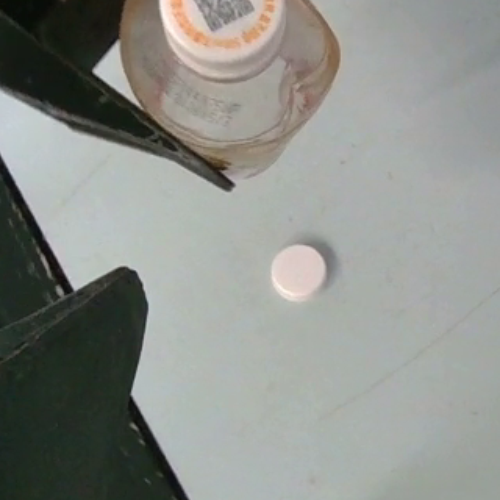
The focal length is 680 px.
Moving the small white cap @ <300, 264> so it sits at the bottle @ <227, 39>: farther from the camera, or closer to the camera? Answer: closer
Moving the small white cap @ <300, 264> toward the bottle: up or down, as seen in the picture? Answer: up
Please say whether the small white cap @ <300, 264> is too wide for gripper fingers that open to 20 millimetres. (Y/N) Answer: Y
